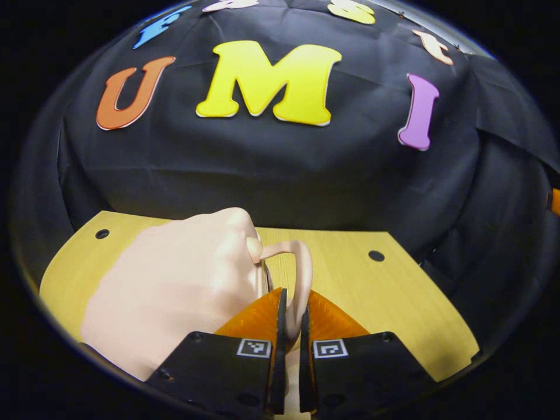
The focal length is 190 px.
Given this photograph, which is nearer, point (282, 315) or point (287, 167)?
point (282, 315)

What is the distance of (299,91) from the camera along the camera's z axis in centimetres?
34.6

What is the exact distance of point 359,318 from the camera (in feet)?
0.879

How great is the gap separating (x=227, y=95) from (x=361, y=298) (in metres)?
0.587

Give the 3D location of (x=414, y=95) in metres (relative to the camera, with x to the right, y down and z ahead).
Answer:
(0.387, -0.396, 0.337)

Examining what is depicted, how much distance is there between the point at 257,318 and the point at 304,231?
1.533ft

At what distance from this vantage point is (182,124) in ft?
1.183

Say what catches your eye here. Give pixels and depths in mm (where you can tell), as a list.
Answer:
- wooden table (392, 298): 308 mm
- small pale pink suitcase (171, 280)

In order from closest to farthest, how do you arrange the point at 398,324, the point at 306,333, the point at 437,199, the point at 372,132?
the point at 306,333, the point at 398,324, the point at 372,132, the point at 437,199

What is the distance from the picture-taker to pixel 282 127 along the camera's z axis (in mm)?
389

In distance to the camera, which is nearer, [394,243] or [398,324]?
[398,324]

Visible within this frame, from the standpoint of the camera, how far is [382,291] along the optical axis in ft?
1.088

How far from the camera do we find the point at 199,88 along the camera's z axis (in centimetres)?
32.1

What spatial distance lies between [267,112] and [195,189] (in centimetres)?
27.8

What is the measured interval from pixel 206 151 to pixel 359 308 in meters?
0.517

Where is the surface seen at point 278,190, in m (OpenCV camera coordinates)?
(-0.004, -0.057, 0.470)

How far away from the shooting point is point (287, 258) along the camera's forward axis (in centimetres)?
43.6

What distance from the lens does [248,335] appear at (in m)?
0.073
